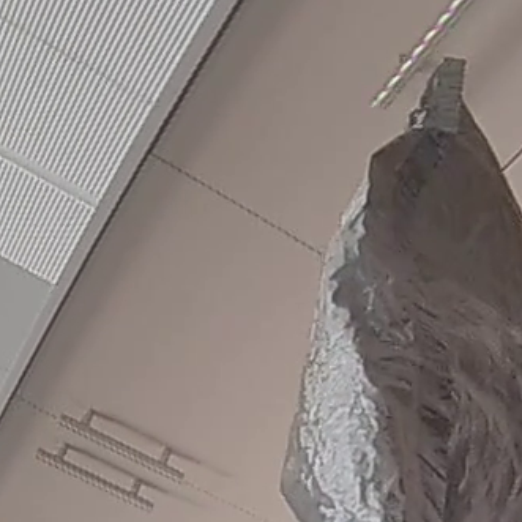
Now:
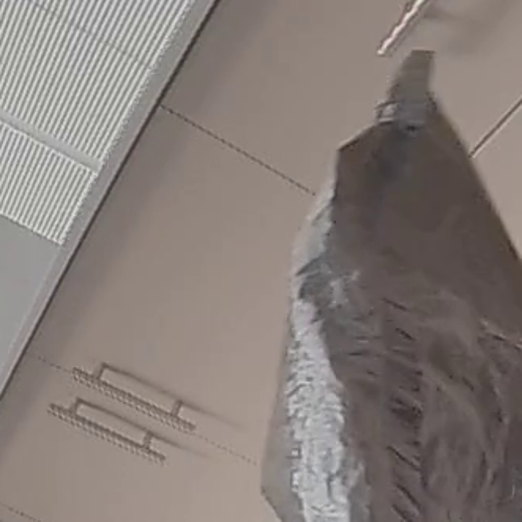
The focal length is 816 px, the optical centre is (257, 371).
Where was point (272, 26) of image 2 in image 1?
[268, 72]
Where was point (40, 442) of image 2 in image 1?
[28, 483]
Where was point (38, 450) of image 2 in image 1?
[27, 490]
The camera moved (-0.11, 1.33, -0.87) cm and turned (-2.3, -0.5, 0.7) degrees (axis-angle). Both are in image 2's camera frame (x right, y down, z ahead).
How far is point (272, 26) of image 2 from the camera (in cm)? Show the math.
Same point in image 1: (268, 72)
Lens distortion: too large to triangulate
Estimated depth ≈ 55.8 cm
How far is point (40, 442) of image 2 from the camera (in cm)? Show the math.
Same point in image 1: (28, 483)
Lens distortion: too large to triangulate
Estimated depth ≈ 102.1 cm
